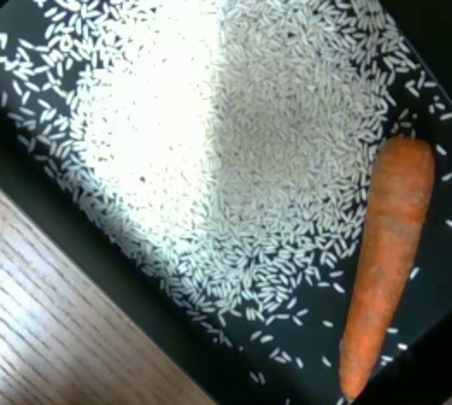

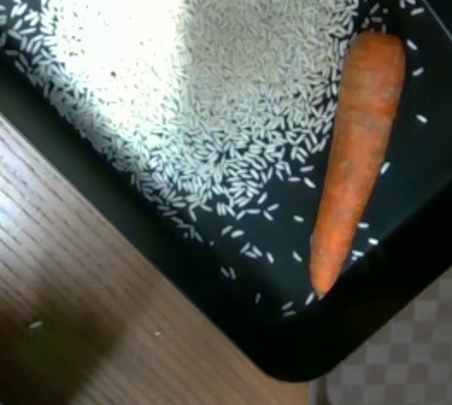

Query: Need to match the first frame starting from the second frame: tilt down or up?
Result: up
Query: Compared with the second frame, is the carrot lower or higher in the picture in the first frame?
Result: lower
